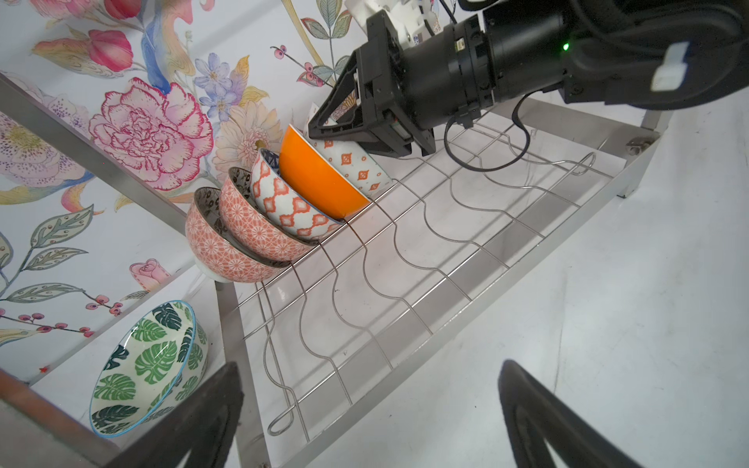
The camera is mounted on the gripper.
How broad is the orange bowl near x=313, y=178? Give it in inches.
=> 1.6
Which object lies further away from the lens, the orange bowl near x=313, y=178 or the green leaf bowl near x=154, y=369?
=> green leaf bowl
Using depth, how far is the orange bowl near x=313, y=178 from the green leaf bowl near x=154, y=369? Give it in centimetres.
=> 29.8
